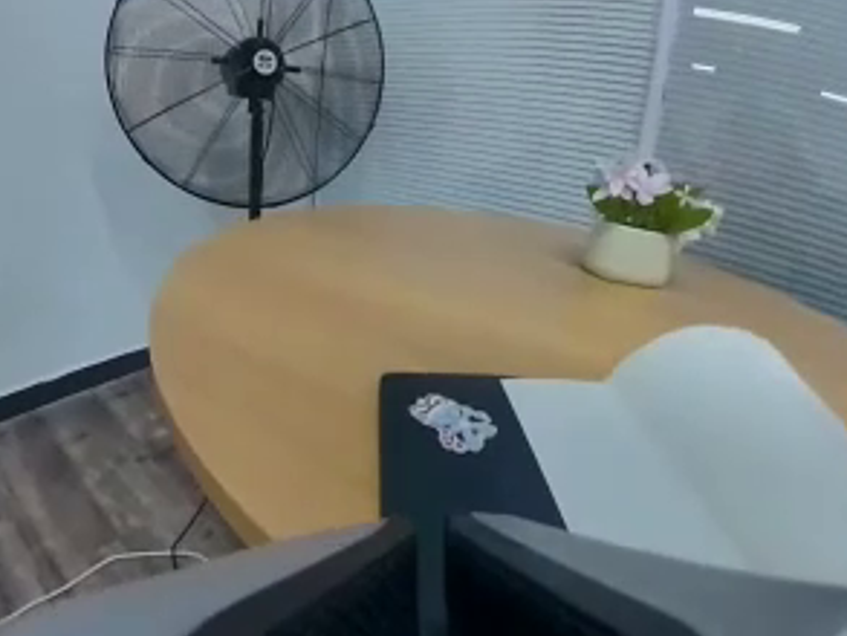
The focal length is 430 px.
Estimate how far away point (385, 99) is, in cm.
128.7
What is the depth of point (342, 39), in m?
1.110
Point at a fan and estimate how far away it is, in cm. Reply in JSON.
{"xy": [244, 39], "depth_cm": 99.9}
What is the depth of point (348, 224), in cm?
66.3
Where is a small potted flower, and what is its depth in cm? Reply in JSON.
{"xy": [648, 215], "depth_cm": 54.4}
